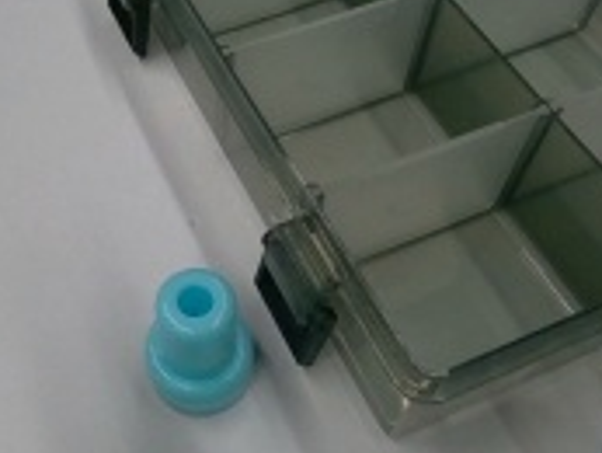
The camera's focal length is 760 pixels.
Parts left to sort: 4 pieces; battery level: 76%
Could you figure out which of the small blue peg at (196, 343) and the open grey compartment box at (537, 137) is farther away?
the open grey compartment box
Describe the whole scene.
A translucent grey plastic box with several empty compartments sits open on a white surface, with dark latches along its side. Beside it, at the lower left, stands a small light blue stepped piece with a hole in its top.
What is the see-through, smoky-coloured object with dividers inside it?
A plastic compartment box
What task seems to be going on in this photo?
A small part is probably being put into or taken out of a divided storage box.
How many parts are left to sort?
4 pieces
